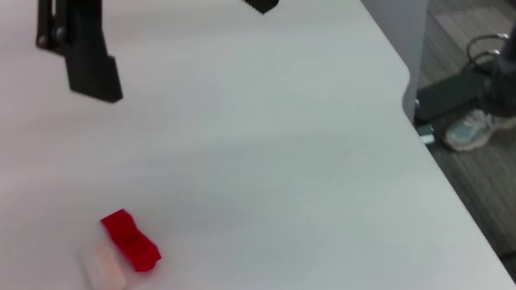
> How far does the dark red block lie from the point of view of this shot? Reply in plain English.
It's roughly 33 centimetres from the lens.
